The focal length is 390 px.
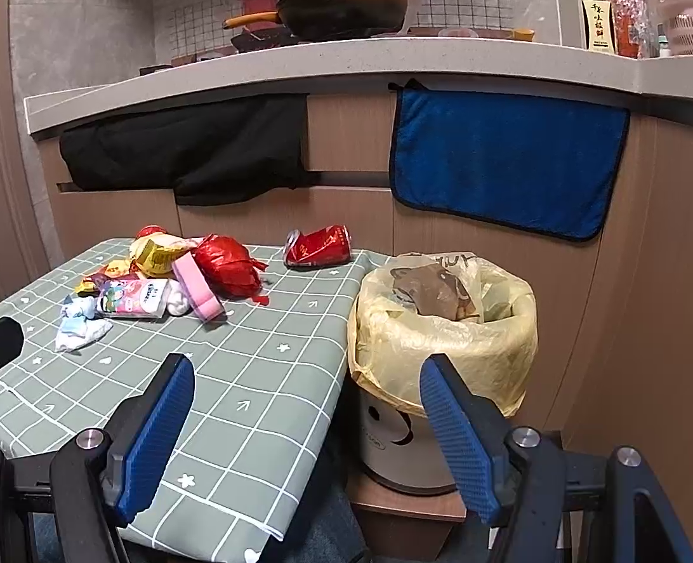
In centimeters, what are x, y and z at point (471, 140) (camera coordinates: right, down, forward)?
(19.1, -20.6, 53.8)

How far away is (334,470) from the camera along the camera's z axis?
15.32 inches

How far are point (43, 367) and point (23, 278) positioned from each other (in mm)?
705

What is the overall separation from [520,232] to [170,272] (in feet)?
1.76

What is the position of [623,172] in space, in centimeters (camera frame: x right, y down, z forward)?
(44.6, -16.0, 48.9)

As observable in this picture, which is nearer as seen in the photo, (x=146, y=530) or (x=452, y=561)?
(x=146, y=530)

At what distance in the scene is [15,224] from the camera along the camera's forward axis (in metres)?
0.76

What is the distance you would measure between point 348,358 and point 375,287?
9.8 cm

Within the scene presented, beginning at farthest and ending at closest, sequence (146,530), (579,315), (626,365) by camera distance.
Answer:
(579,315), (626,365), (146,530)

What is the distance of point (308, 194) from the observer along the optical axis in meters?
0.66

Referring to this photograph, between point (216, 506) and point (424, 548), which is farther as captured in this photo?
point (424, 548)

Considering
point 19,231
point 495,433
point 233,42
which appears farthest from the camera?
point 233,42

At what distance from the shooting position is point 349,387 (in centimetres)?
49.9

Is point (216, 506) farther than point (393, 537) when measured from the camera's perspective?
No

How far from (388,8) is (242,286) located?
2.138 feet

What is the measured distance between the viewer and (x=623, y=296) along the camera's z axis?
1.758 feet

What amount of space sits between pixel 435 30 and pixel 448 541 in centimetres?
125.0

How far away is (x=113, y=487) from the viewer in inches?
2.43

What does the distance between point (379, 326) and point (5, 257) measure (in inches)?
39.42

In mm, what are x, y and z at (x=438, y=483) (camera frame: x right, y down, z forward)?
(135, 285, 492)

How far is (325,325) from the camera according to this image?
46.6 cm

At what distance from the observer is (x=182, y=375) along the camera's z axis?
0.10 metres

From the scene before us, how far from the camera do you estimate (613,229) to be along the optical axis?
53.5 centimetres
